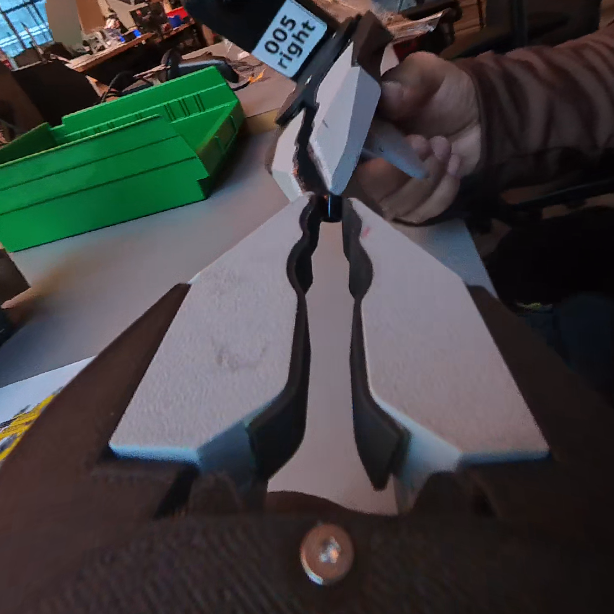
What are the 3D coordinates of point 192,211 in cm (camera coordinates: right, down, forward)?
(-12.2, -10.8, 47.2)

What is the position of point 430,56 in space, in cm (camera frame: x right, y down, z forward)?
(6.9, -14.2, 22.7)

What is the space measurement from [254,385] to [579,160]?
0.352 m

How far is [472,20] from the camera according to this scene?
9.253 ft

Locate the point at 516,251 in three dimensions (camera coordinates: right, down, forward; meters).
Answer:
(0.337, -0.095, 0.691)

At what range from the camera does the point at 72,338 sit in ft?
1.166

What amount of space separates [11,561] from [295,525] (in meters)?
0.034

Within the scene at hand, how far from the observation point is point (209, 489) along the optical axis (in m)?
0.064

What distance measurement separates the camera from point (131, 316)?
1.155 feet

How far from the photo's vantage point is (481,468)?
65 mm

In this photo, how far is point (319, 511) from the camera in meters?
0.190

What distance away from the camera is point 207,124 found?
60.8 centimetres

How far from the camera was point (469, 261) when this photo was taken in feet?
0.886

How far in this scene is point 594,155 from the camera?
0.321 metres
